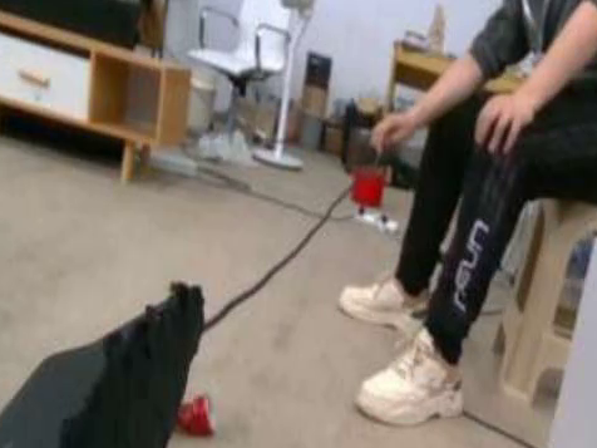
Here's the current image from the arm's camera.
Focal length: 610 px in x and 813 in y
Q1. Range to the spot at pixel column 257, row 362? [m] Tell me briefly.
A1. That's 1.43m.

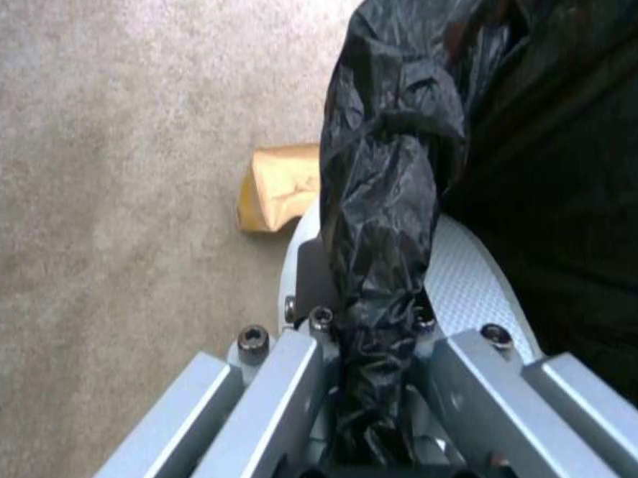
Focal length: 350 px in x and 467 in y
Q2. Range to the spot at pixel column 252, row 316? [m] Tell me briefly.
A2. That's 0.47m.

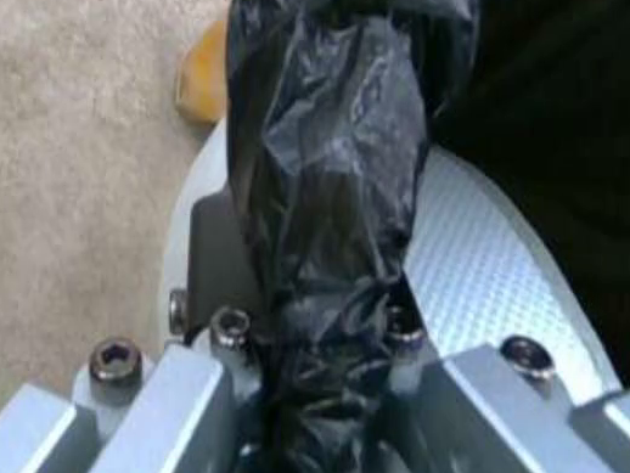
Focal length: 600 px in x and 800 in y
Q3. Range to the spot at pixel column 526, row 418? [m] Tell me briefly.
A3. That's 0.08m.

